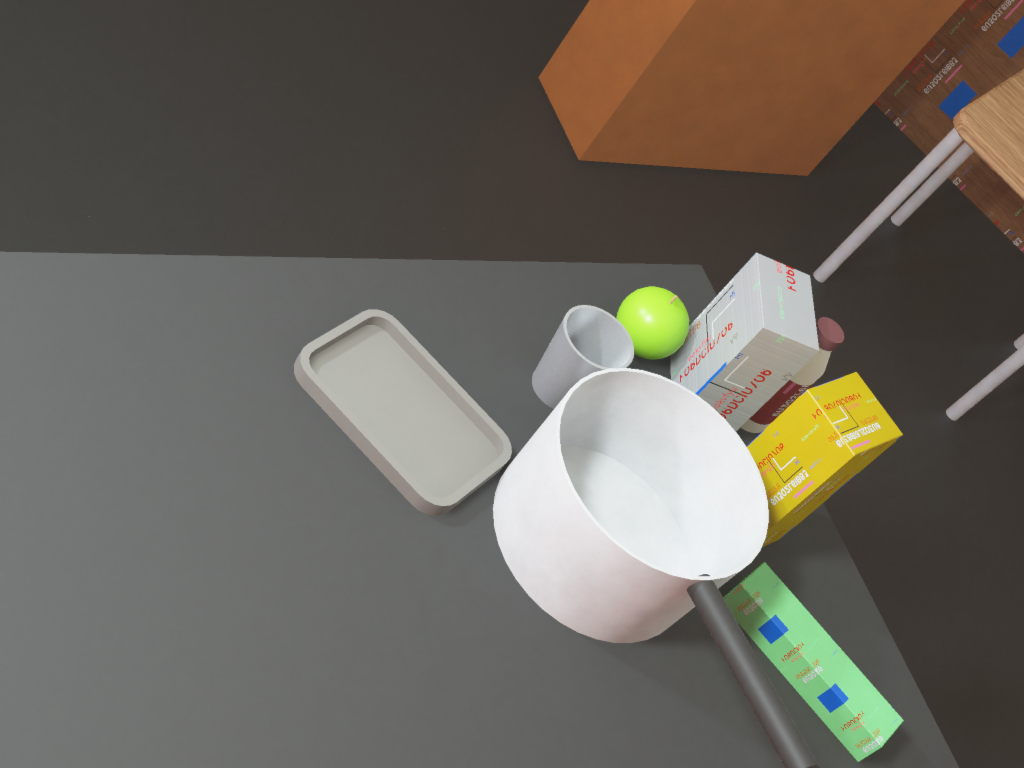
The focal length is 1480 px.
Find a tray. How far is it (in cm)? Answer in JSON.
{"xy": [403, 410], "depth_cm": 125.0}
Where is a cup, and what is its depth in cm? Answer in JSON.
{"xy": [591, 341], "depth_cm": 134.6}
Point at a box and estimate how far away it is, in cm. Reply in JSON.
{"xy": [749, 340], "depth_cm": 131.8}
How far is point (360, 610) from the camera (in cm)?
111.6
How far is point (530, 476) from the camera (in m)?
1.183
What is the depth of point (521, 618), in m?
1.184
